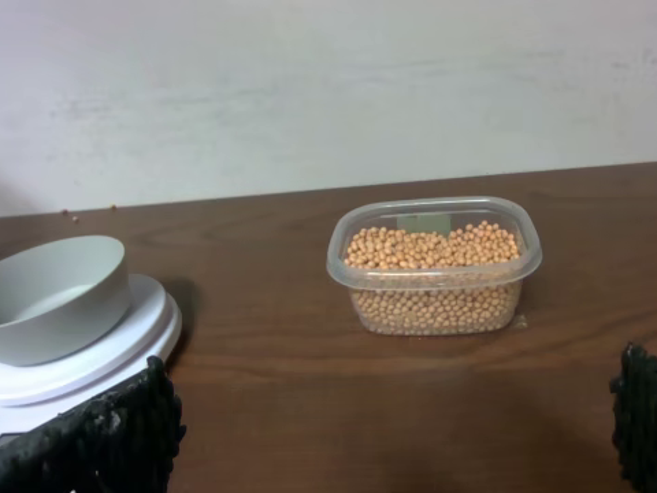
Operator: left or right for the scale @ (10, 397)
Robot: left
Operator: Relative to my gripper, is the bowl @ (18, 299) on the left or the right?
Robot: left
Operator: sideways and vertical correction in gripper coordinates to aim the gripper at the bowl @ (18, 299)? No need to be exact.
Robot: left 30 centimetres, down 12 centimetres
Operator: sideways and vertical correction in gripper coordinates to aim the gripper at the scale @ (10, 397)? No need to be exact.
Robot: left 25 centimetres, down 14 centimetres
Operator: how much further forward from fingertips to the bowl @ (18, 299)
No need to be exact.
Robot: around 23 centimetres
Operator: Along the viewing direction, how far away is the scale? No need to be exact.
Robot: around 29 centimetres
